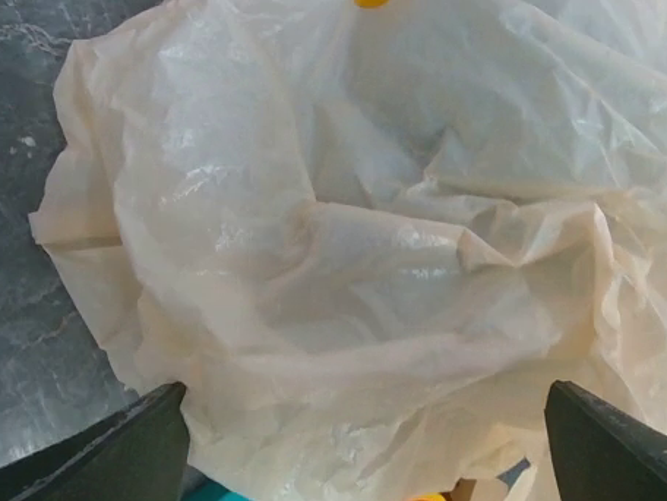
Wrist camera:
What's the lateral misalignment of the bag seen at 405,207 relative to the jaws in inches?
Right by 0.4 in.
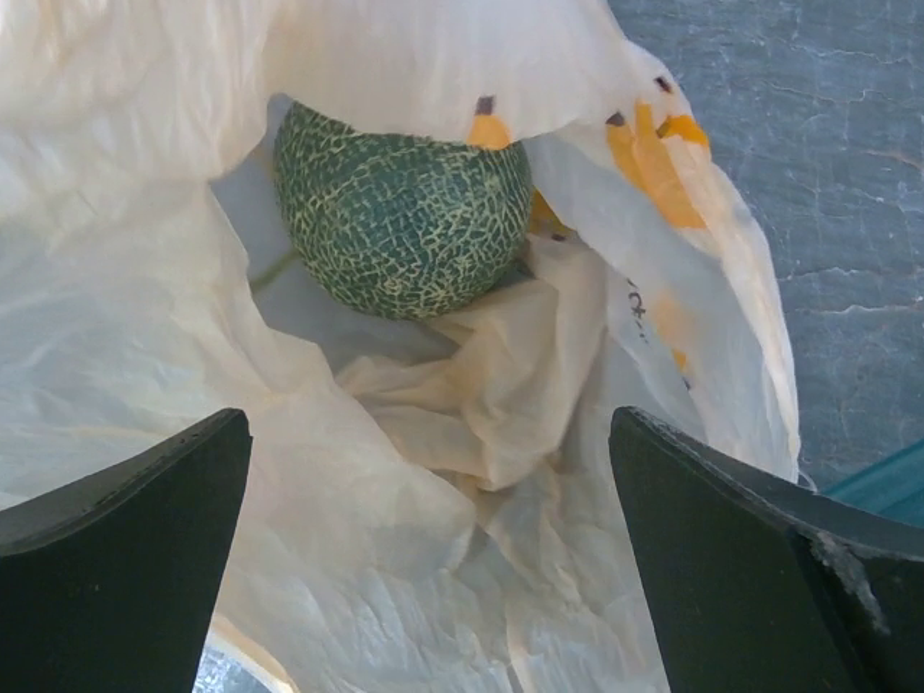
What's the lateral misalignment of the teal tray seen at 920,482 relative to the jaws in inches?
Right by 6.7 in.
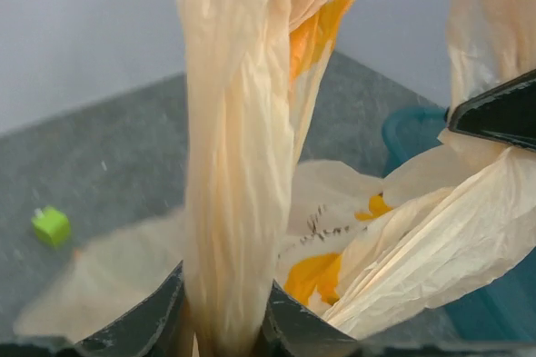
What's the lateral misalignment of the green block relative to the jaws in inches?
Left by 6.7 in.
